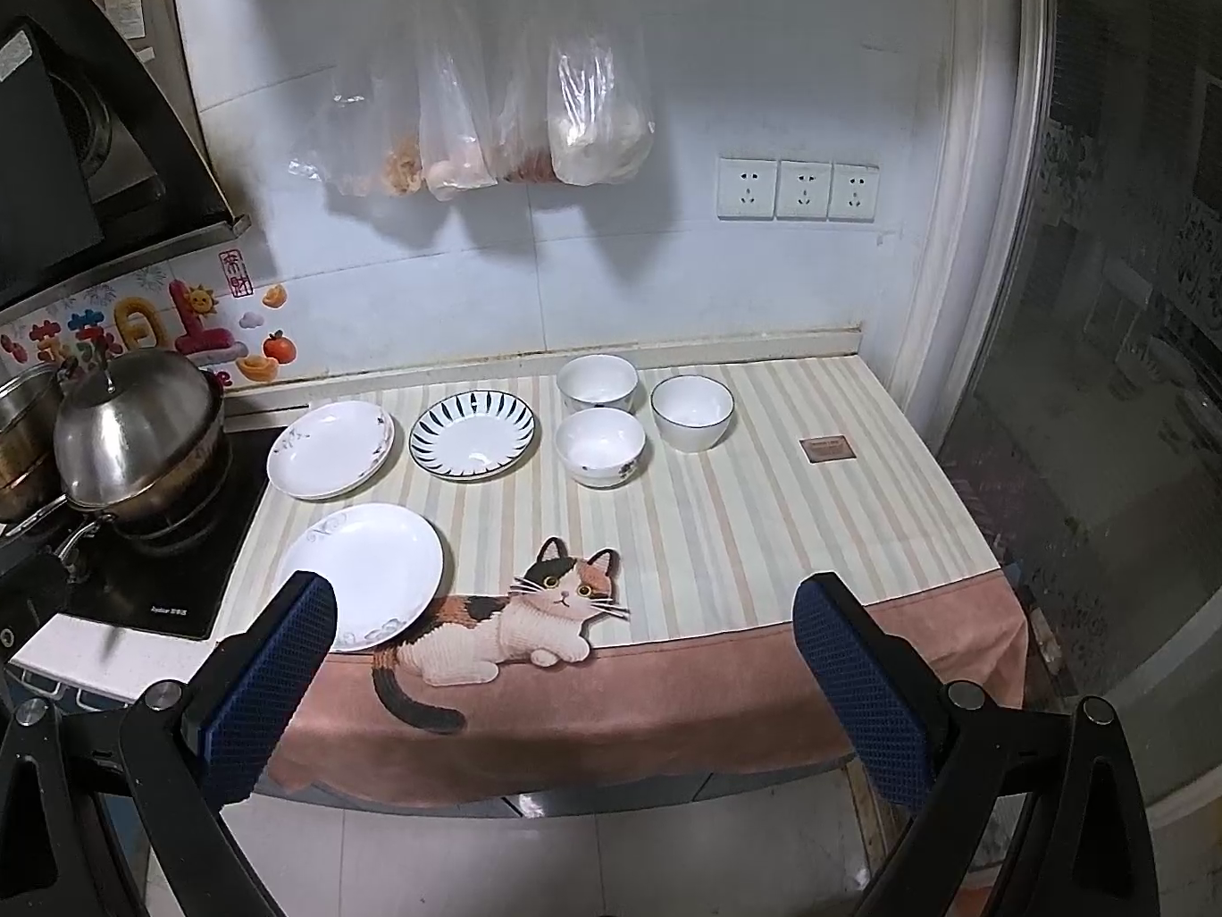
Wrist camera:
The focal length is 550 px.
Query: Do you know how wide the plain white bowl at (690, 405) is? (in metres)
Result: 0.105 m
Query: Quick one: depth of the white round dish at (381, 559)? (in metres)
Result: 0.612 m
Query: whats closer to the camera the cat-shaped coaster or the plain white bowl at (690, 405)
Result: the cat-shaped coaster
